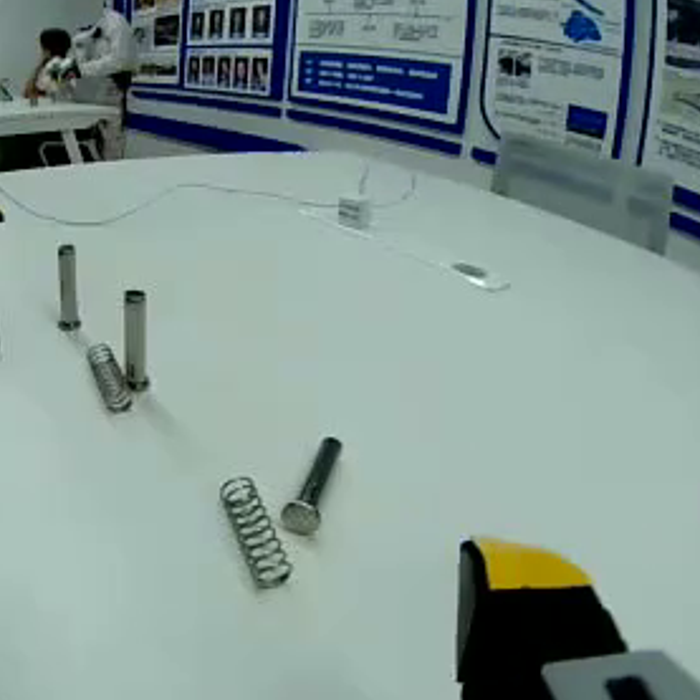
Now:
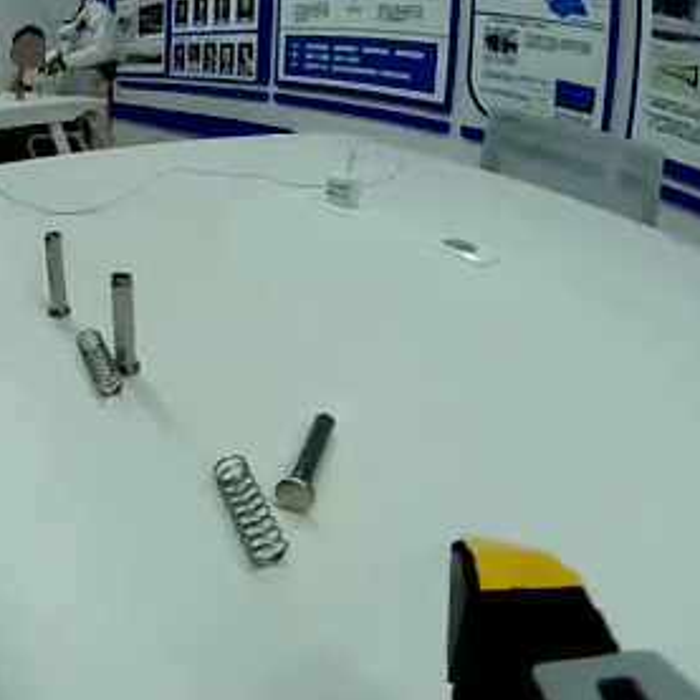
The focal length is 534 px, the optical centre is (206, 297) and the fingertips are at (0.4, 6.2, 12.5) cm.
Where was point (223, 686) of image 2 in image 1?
out of view
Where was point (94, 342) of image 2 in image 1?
[105, 357]
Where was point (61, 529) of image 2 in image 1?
[68, 543]
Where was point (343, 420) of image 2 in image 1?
[350, 443]
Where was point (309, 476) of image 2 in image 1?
[316, 499]
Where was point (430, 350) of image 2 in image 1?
[437, 375]
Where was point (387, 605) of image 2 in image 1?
[389, 626]
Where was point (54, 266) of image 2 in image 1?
[66, 279]
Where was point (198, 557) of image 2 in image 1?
[201, 575]
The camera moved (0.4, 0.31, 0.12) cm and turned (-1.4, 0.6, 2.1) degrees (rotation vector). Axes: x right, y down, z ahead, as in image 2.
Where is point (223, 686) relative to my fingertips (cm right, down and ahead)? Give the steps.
In image 1: out of view, so can't triangulate
Estimated depth ≈ 13.5 cm
Right of the camera ≈ 0.5 cm
Down from the camera ≈ 12.2 cm
From the fingertips = (right, down, depth) - fingertips = (0.5, 12.2, 13.5) - (0.4, 6.2, 12.5) = (0.1, 6.0, 1.0) cm
Between the fingers? no
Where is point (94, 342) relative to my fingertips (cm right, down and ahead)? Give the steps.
In image 1: (105, 357)
Lens distortion: small
With the camera's turn undone = (105, 357) rotated by (1.4, -0.6, -2.1) degrees = (101, 348)
Disparity in x = 101 - 94 = 7 px, too small to triangulate
Estimated depth ≈ 30.7 cm
Right of the camera ≈ -6.6 cm
Down from the camera ≈ 2.6 cm
From the fingertips = (right, down, depth) - fingertips = (-6.6, 2.6, 30.7) - (0.4, 6.2, 12.5) = (-7.0, -3.6, 18.2) cm
Between the fingers? no
